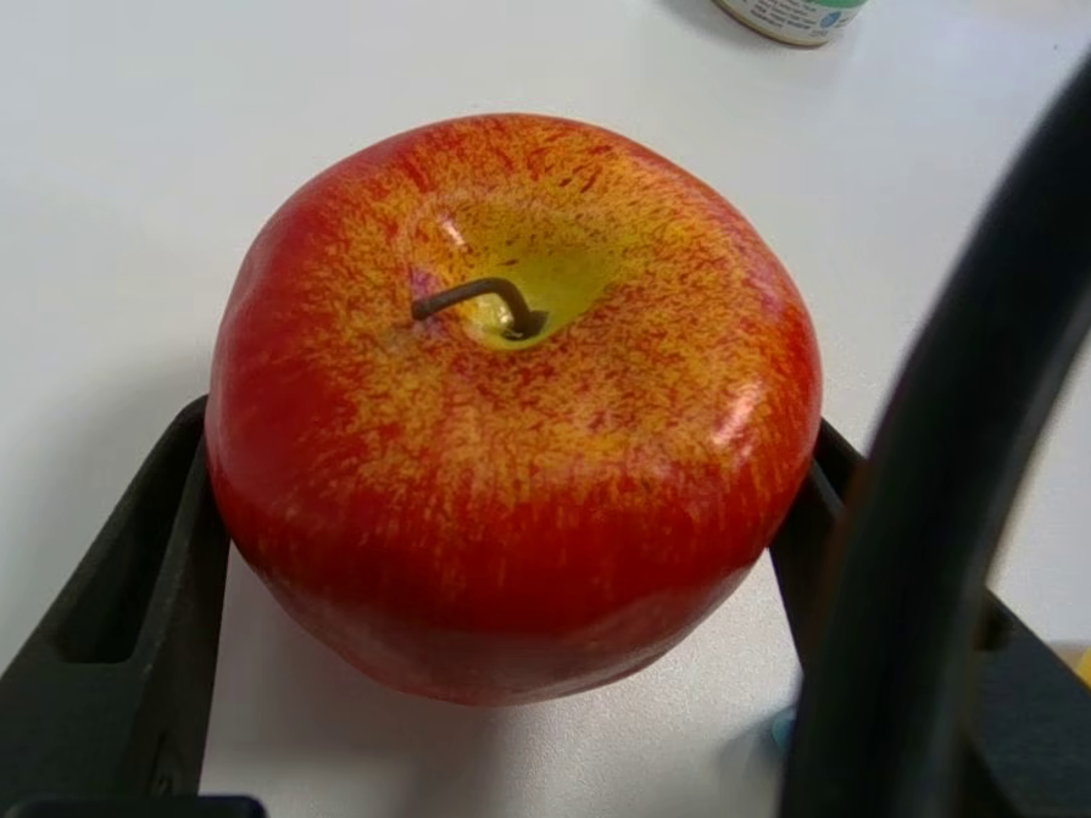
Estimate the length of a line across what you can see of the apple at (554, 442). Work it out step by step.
True size: about 6.5 cm
Edges: (262, 231), (742, 579)
Apparent size = sqrt((742 - 262)^2 + (579 - 231)^2) = 593 px
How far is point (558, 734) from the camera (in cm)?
14.0
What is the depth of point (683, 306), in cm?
8.1
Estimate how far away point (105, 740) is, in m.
0.066
